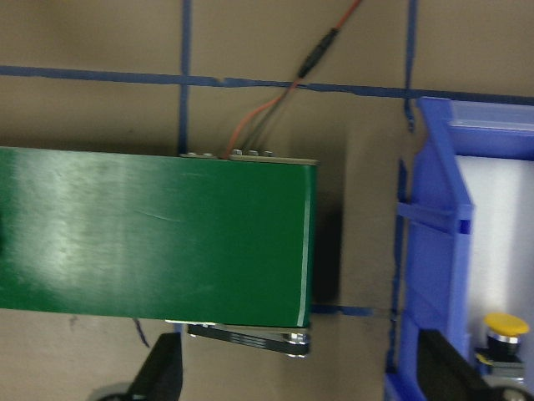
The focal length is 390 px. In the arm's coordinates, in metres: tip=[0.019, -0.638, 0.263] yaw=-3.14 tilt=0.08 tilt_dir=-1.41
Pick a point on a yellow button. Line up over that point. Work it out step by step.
Yellow button: at (506, 325)
Spot straight below the gripper: (285, 262)
Gap right in the image: about 0.215 m
Gap up in the image: about -0.068 m
Image right, in the arm's axes = (cos(yaw), sin(yaw)) = (cos(-3.14), sin(-3.14)) = (-1.000, -0.002)
Image up, in the arm's axes = (-sin(yaw), cos(yaw)) = (0.002, -1.000)
Move = gap right * image right + gap up * image up = 0.215 * (-1.000, -0.002) + (-0.068) * (0.002, -1.000) = (-0.215, 0.068) m
Goal = tip + move = (0.019, -0.638) + (-0.215, 0.068) = (-0.196, -0.570) m
Length of the move = sqrt((-0.215)^2 + 0.068^2) = 0.225 m
Lined up already (within 0.02 m)? 0.225 >= 0.02, so no
